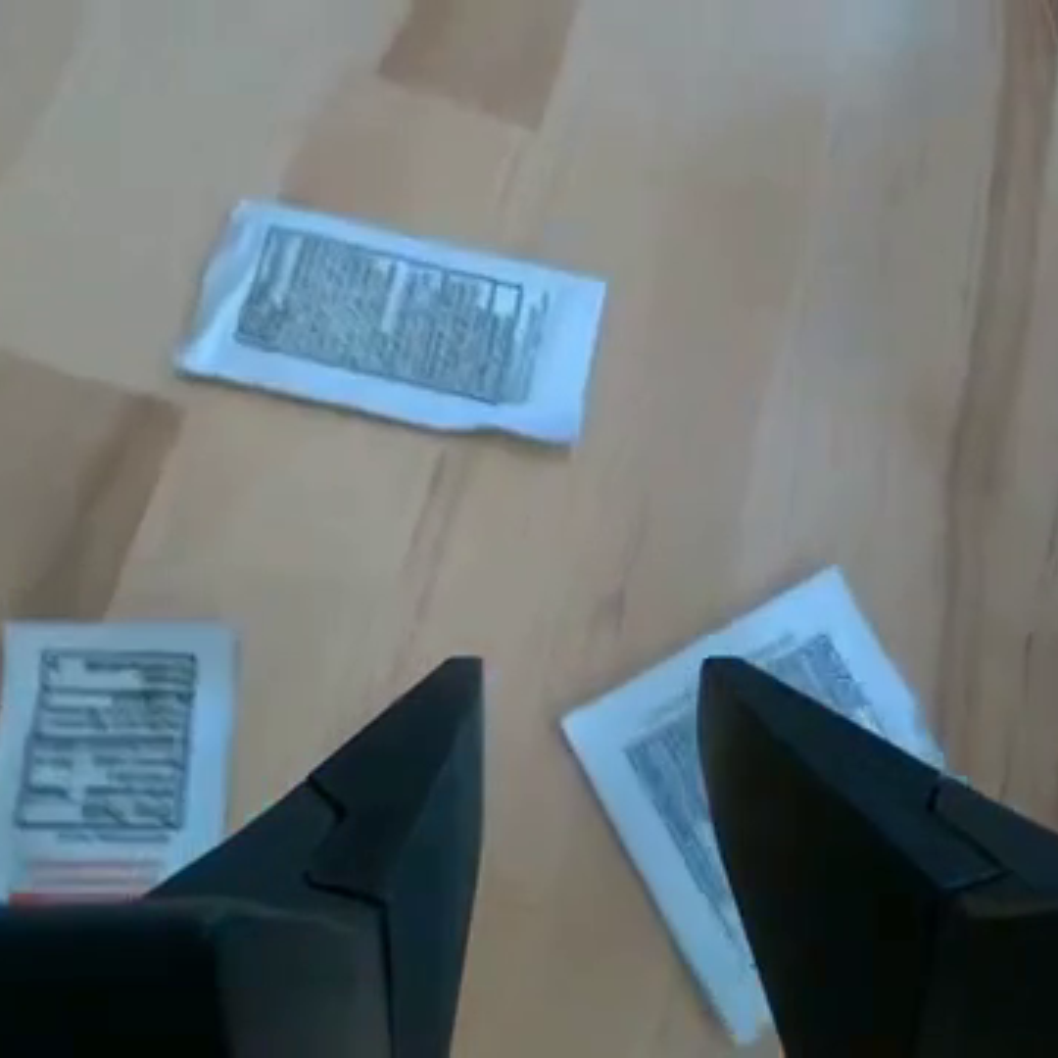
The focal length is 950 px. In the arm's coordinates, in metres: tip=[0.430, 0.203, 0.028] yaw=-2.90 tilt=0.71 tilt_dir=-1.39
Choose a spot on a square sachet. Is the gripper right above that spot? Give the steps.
Square sachet: at (668, 771)
Spot straight below the gripper: (573, 735)
Offset right in the picture ≈ 0.014 m
Offset up in the picture ≈ -0.005 m
Picture right, in the arm's axes = (cos(yaw), sin(yaw)) = (cos(-2.90), sin(-2.90)) = (-0.971, -0.239)
Picture up, in the arm's axes = (-sin(yaw), cos(yaw)) = (0.239, -0.971)
Move = offset right · picture right + offset up · picture up = 0.014 · (-0.971, -0.239) + (-0.005) · (0.239, -0.971) = (-0.015, 0.002) m
Goal = tip + move = (0.430, 0.203) + (-0.015, 0.002) = (0.415, 0.205) m
Length of the move = √((-0.015)² + 0.002²) = 0.015 m
Lined up (within 0.02 m)? 0.015 < 0.02, so yes
